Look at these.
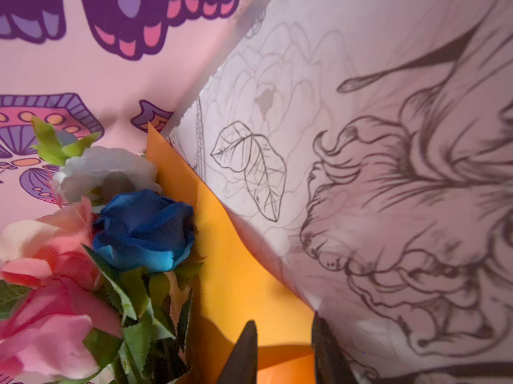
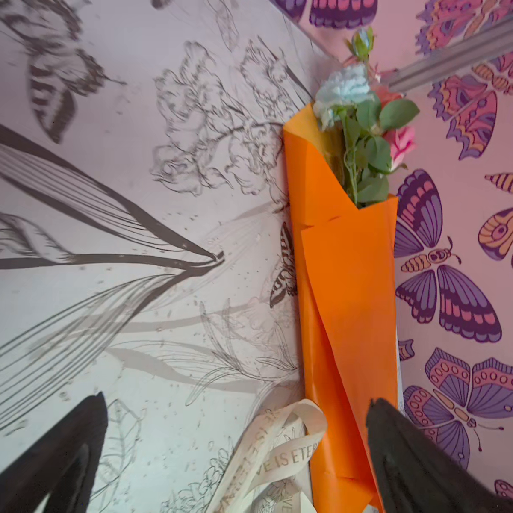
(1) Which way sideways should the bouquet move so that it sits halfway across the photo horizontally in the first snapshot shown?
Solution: right
